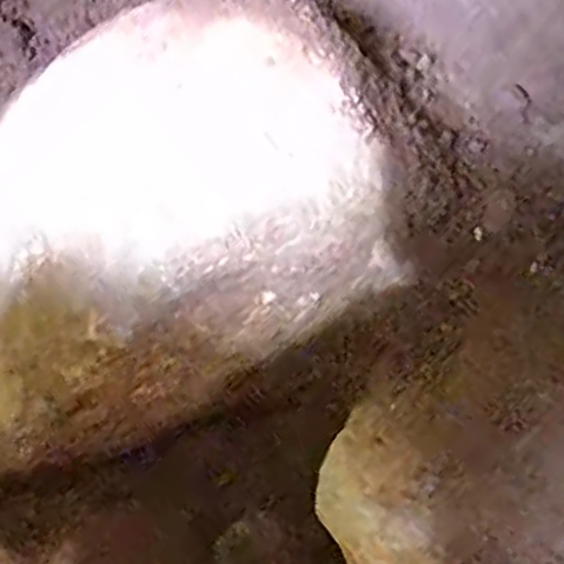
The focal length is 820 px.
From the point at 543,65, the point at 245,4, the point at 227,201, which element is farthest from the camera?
the point at 543,65

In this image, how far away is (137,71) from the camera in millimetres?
429

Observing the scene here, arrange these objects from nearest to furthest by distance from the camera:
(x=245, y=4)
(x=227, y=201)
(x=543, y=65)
(x=227, y=201), (x=245, y=4), (x=543, y=65)

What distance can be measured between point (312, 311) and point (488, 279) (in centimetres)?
9.8

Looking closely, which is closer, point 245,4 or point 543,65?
point 245,4

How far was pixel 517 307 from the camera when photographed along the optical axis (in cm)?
45.0

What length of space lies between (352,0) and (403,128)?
0.441 ft

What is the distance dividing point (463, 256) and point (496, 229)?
26 mm

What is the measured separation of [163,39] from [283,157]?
10.2 cm

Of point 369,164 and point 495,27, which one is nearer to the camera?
point 369,164

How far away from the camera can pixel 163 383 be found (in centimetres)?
46.3

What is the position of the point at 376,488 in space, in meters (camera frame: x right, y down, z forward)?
(0.044, 0.098, 0.396)

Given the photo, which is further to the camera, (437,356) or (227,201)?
(437,356)

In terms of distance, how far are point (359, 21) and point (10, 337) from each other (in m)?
0.29

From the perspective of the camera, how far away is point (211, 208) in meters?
0.39

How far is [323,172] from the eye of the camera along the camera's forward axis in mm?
405

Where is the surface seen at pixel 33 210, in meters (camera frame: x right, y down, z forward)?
(-0.139, -0.040, 0.450)

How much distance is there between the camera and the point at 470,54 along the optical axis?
1.686 feet

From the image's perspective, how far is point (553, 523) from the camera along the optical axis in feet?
1.24

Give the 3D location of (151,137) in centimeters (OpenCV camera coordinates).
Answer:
(-6.6, -7.3, 41.0)

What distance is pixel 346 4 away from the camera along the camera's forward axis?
0.53 m

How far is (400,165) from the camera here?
432 millimetres

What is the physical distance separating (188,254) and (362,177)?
0.313 ft
